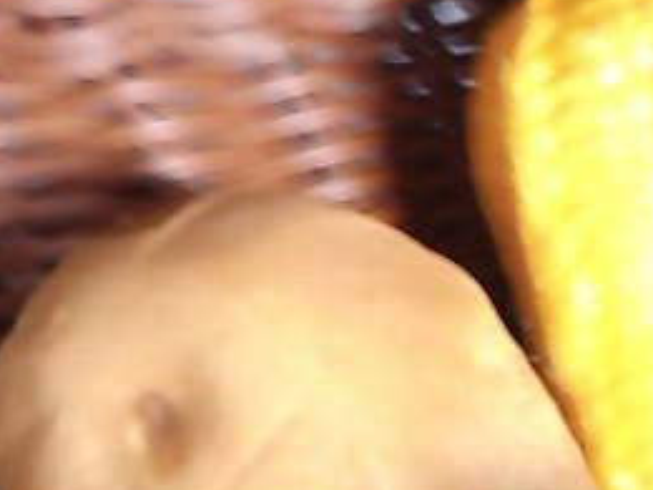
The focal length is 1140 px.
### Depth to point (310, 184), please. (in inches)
7.1

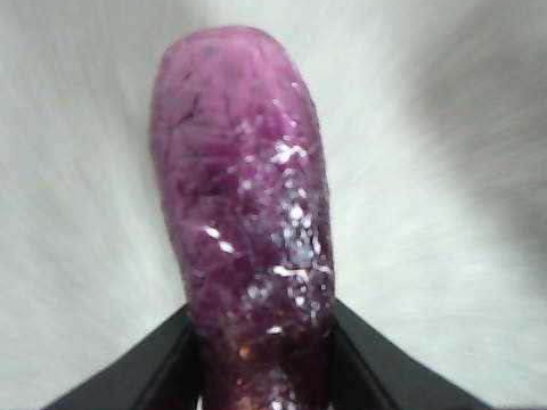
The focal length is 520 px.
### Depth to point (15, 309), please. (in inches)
9.0

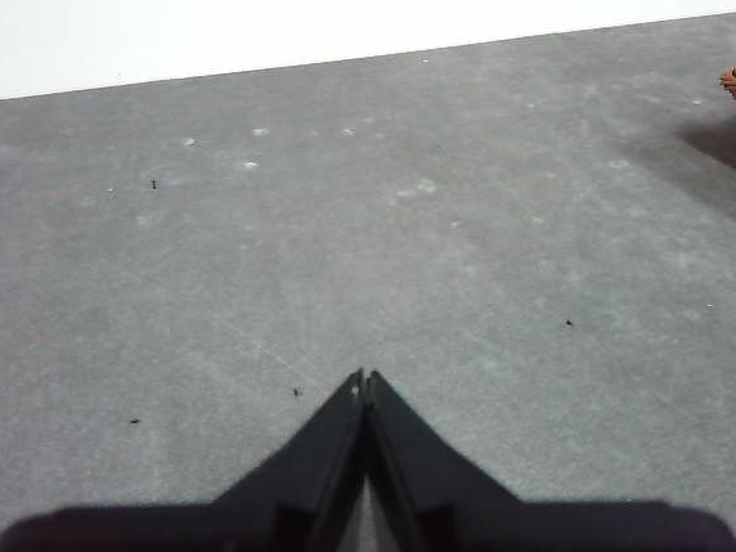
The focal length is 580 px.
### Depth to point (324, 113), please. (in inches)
22.9

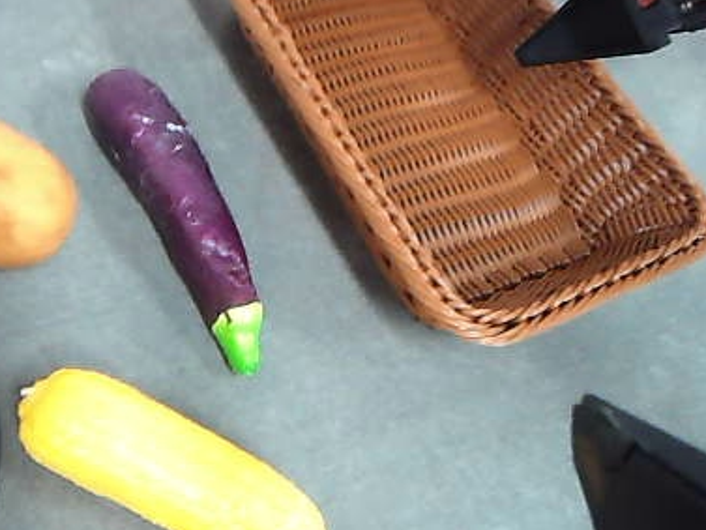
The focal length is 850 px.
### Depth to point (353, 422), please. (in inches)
16.0

